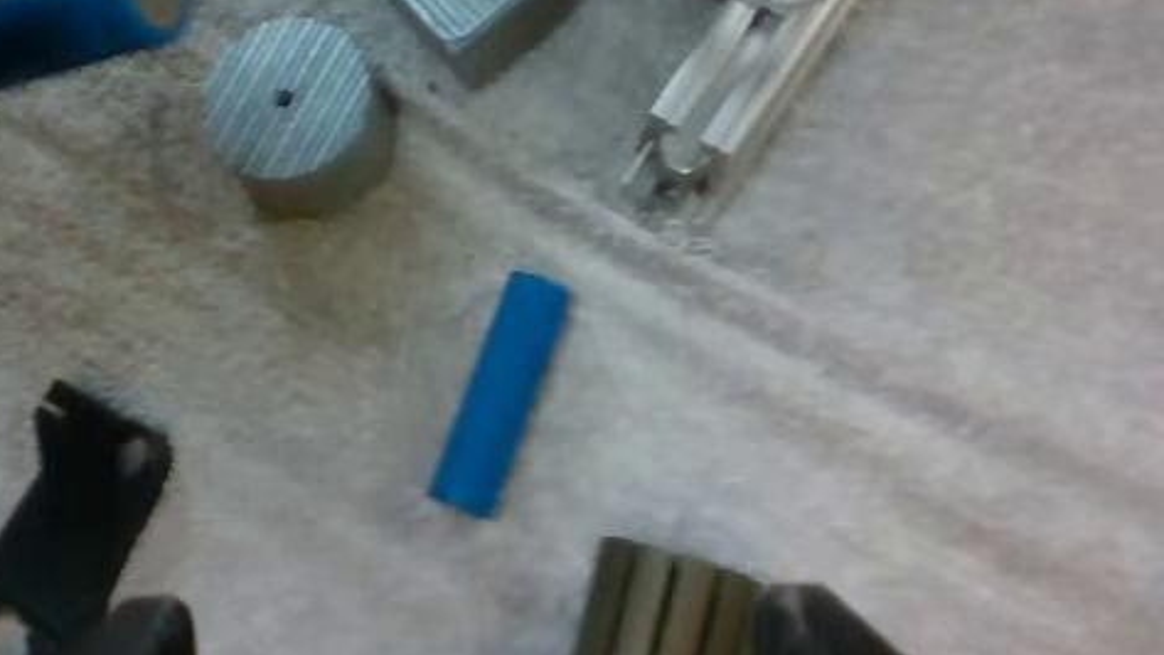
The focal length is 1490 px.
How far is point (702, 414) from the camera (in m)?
0.387
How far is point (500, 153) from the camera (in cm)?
42.3
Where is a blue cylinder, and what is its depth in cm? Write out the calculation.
Position in the image: (532, 309)
Endpoints: (458, 507), (544, 279)
Span in pixels = √((544 - 458)² + (507 - 279)²) = 244 px
True span ≈ 6.4 cm
Depth = focal length · true span / span in pixels = 1490 · 6.4 / 244 = 39.1 cm
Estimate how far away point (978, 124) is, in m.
0.394
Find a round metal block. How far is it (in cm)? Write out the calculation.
Position in the image: (296, 104)
Endpoints: (247, 32), (346, 203)
Span in pixels = √((346 - 247)² + (203 - 32)²) = 198 px
True span ≈ 5.5 cm
Depth = focal length · true span / span in pixels = 1490 · 5.5 / 198 = 41.4 cm
